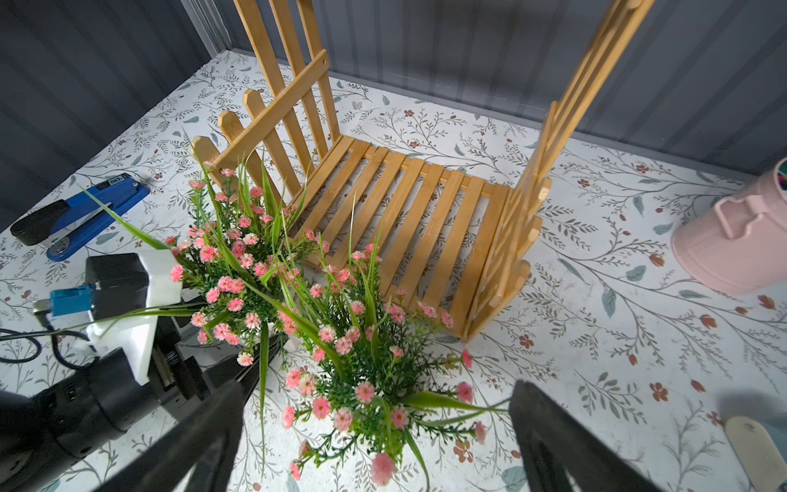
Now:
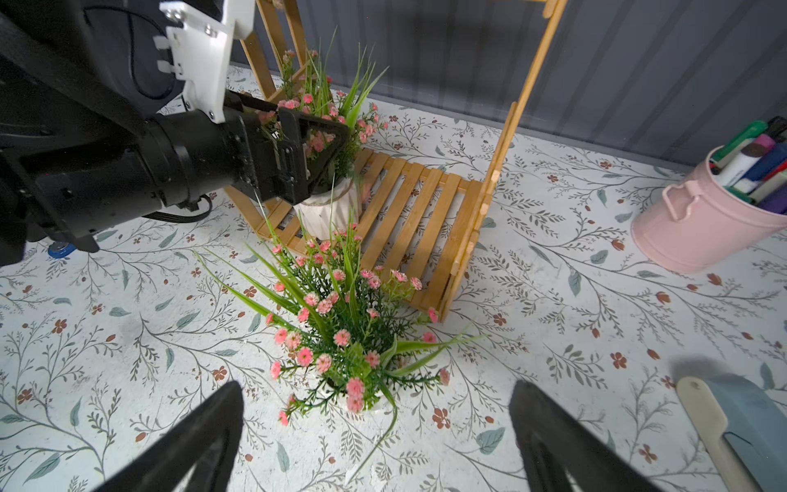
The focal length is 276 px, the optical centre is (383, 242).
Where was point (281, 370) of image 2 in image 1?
[294, 416]
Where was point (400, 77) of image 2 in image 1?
[416, 67]
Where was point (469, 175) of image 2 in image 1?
[492, 177]
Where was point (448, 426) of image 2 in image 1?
[471, 460]
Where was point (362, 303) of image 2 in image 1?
[384, 340]
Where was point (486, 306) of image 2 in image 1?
[511, 326]
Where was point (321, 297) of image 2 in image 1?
[338, 329]
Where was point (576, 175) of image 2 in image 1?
[609, 180]
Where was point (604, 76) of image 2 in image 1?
[647, 70]
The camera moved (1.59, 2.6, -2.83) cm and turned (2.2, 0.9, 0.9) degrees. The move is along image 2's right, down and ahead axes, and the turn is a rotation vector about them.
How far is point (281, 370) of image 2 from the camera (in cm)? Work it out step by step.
Same point in image 1: (294, 416)
Lens distortion: small, but non-square pixels can throw off triangulation
Depth by eye: about 19.0 cm
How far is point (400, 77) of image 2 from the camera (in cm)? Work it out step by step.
Same point in image 1: (416, 67)
Lens distortion: small, but non-square pixels can throw off triangulation
Depth by eye: about 57.2 cm
